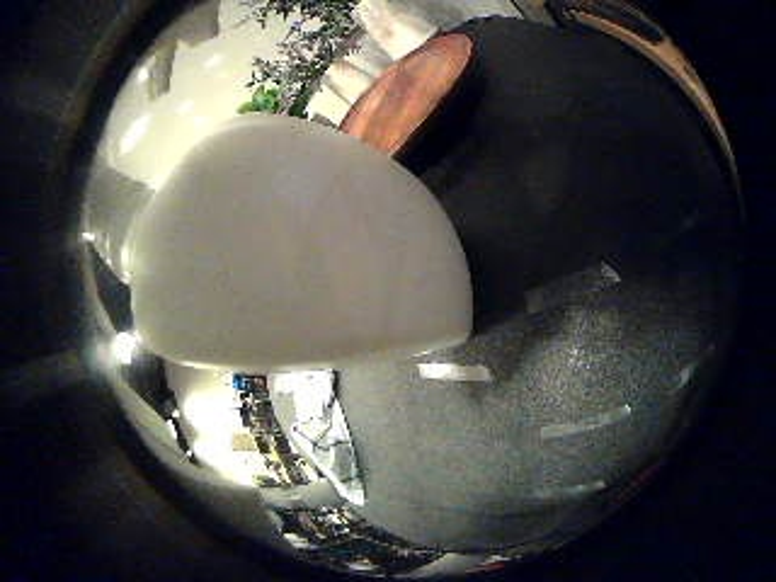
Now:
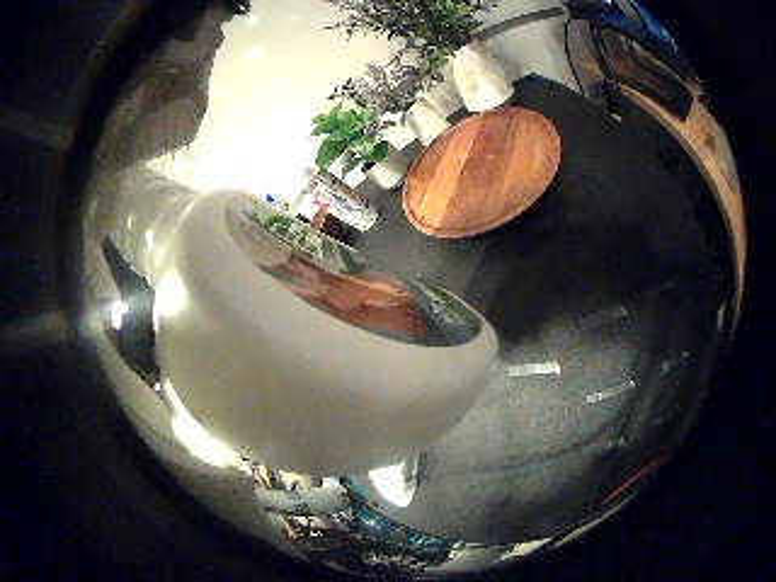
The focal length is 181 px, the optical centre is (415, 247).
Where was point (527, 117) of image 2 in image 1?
[444, 44]
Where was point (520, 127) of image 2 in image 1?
[435, 55]
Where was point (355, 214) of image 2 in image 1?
hidden
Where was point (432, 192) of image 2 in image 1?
hidden
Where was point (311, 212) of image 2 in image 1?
hidden
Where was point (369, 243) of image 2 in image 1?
hidden
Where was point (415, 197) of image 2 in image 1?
hidden
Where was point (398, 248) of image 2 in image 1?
hidden
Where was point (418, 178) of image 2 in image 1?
hidden
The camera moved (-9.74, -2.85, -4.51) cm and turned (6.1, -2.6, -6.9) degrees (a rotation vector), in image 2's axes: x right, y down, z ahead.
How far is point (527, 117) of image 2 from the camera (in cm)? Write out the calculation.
In image 1: (444, 44)
Lens distortion: too large to triangulate
Depth by eye ~ 20.7 cm
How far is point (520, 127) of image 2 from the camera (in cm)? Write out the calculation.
In image 1: (435, 55)
Lens distortion: too large to triangulate
Depth by eye ~ 21.3 cm
